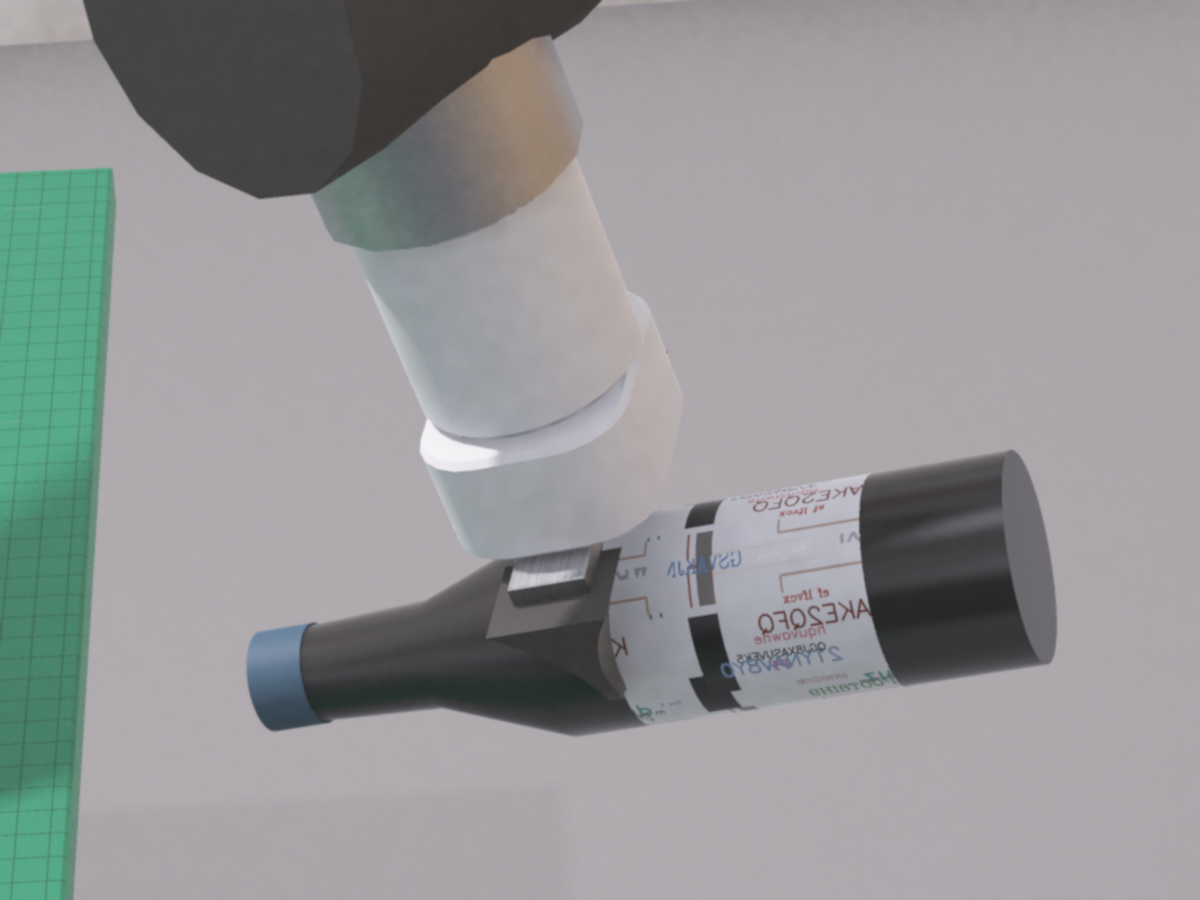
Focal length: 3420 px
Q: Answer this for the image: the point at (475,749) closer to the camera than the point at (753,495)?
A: Nope.
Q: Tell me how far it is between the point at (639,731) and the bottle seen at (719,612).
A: approx 1.79 m
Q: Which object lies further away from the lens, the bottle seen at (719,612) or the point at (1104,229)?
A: My answer is the point at (1104,229).
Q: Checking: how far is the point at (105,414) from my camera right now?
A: Roughly 3.05 m.
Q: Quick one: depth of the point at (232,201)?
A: 3.33 m.
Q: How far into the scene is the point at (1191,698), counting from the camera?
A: 2.75 m from the camera.
